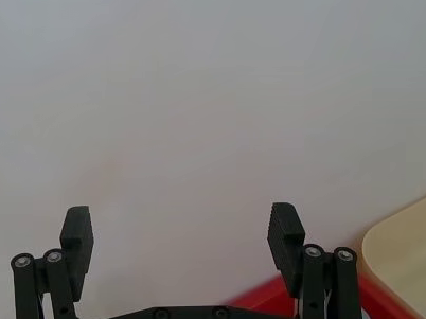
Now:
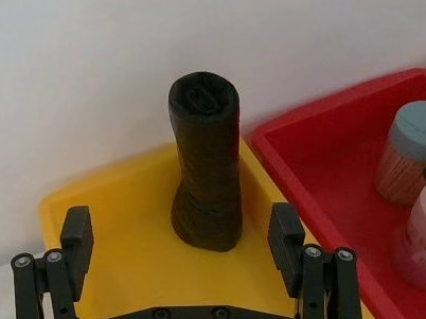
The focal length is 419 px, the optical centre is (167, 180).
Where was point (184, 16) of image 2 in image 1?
[102, 260]
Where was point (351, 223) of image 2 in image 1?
out of view
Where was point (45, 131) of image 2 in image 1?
out of view
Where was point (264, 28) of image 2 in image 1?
[178, 254]
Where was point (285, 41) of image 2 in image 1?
[201, 260]
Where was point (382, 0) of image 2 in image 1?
hidden
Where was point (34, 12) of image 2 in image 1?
out of view
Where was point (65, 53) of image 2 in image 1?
out of view
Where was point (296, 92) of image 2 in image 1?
[222, 294]
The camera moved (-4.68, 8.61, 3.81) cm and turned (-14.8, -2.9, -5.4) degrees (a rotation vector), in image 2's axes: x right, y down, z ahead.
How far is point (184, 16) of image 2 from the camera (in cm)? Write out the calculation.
In image 1: (102, 260)
Lens distortion: small
Corrected for the turn = (102, 260) rotated by (14.8, 2.9, 5.4) degrees = (122, 145)
Disparity in y = 145 − 16 = 129 px
Pixels from centre = 145 − 180 = -35 px
Depth = (focal length × move down − pixels from centre × move ahead) ÷ disparity = (419 × 8.61 − (-35) × 3.81) ÷ 129 = (3607.59 − (-133.35)) ÷ 129 = 3740.94 ÷ 129 = 29.0 cm
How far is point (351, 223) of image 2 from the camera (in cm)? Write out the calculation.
In image 1: out of view, so can't triangulate
Depth by eye ≈ 37.0 cm
